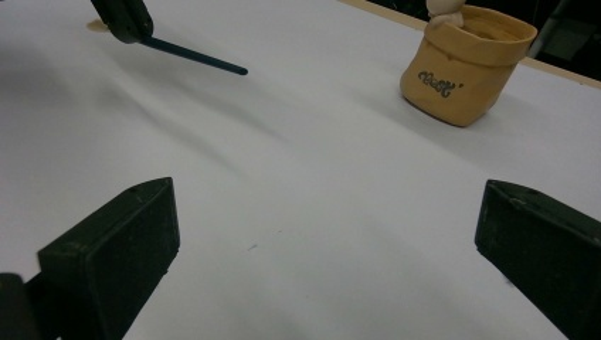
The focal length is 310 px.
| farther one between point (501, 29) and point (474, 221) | point (501, 29) |
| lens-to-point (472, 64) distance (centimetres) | 23 |
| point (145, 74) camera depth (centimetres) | 31 |
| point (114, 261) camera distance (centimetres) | 6 |
